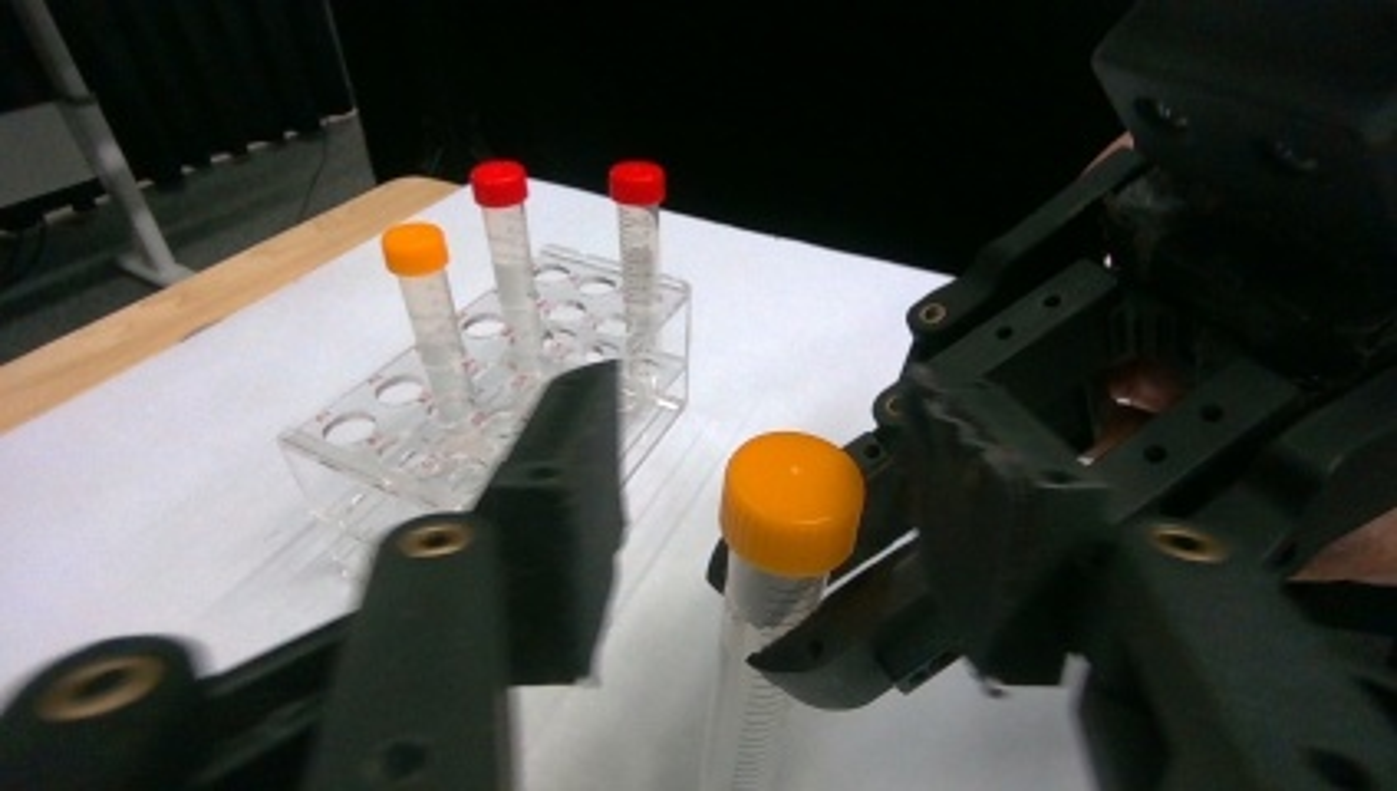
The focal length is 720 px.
| grip width for the orange cap located at 792,482 | 2.0 cm. |
